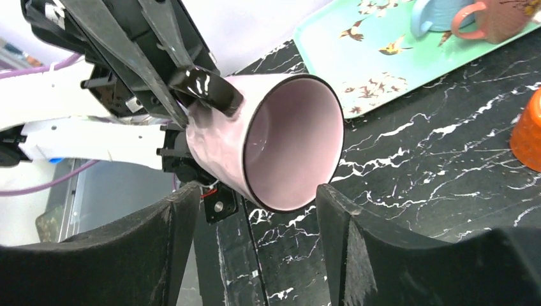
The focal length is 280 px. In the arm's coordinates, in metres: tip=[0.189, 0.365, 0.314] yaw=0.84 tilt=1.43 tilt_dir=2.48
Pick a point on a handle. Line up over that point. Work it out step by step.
Handle: pixel (474, 34)
Going straight down, the gripper lands at: (280, 206)
Gap right in the image: about 0.224 m
Gap up in the image: about 0.298 m
Image right, in the arm's axes = (cos(yaw), sin(yaw)) = (cos(0.84), sin(0.84)) = (0.667, 0.745)
Image up, in the arm's axes = (-sin(yaw), cos(yaw)) = (-0.745, 0.667)
Move = gap right * image right + gap up * image up = 0.224 * (0.667, 0.745) + 0.298 * (-0.745, 0.667) = (-0.073, 0.366) m
Goal = tip + move = (0.189, 0.365) + (-0.073, 0.366) = (0.116, 0.731) m
Distance to move = sqrt((-0.073)^2 + 0.366^2) = 0.373 m
Already lined up (within 0.02 m)? 0.373 >= 0.02, so no
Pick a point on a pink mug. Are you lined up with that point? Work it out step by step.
Pink mug: pixel (269, 149)
Going straight down, the gripper lands at: (280, 206)
Gap right in the image: about -0.016 m
Gap up in the image: about 0.057 m
Image right, in the arm's axes = (cos(yaw), sin(yaw)) = (cos(0.84), sin(0.84)) = (0.667, 0.745)
Image up, in the arm's axes = (-sin(yaw), cos(yaw)) = (-0.745, 0.667)
Move = gap right * image right + gap up * image up = -0.016 * (0.667, 0.745) + 0.057 * (-0.745, 0.667) = (-0.053, 0.026) m
Goal = tip + move = (0.189, 0.365) + (-0.053, 0.026) = (0.136, 0.391) m
Distance to move = sqrt((-0.053)^2 + 0.026^2) = 0.059 m
Lined up (within 0.02 m)? 0.059 >= 0.02, so no
